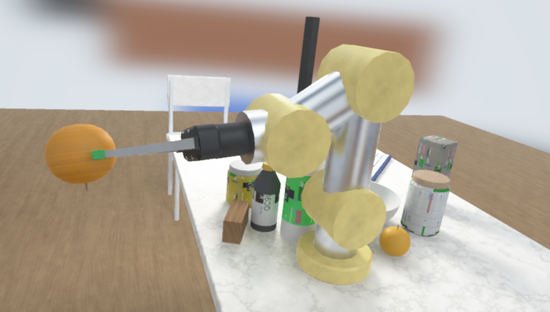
Can you tell if the bottle located at 265,200 is closer to the camera than the surface at 303,75?
Answer: Yes
What's the distance from my viewpoint to the jar located at 425,203 (centimetres)? No need to be exact.
Answer: From where the picture was taken, the jar located at 425,203 is about 86 cm away.
how far apart the block located at 235,221 and the bottle located at 265,200
Report lengths in centimetres. No need to be exact.
Answer: The distance separating the block located at 235,221 and the bottle located at 265,200 is roughly 8 cm.
what depth is the block located at 235,221 at
Report lengths in centimetres. No need to be exact.
Answer: The block located at 235,221 lies at roughly 77 cm from the camera.
Judging from the image, how far is the jar located at 425,203 from the surface at 314,44 (centimetres)? No need to be exact.
Answer: The distance of the jar located at 425,203 from the surface at 314,44 is about 143 cm.
How far does the camera sit from the surface at 359,275 (centimetres)? No need to be exact.
Answer: The surface at 359,275 appears at a camera distance of 70 cm.
What is the depth value of the surface at 282,180 (centimetres)? No need to be exact.
Answer: The scene depth at the surface at 282,180 is 112 cm.
